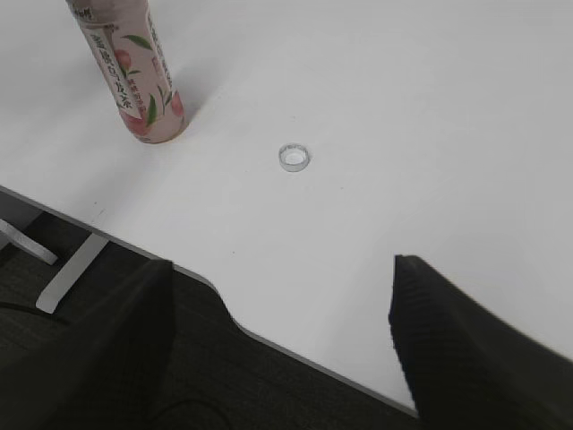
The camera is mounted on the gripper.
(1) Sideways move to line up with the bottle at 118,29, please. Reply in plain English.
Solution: Maybe 12.5 centimetres to the left.
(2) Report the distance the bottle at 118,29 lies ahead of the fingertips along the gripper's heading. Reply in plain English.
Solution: Roughly 27.7 centimetres ahead of the tips.
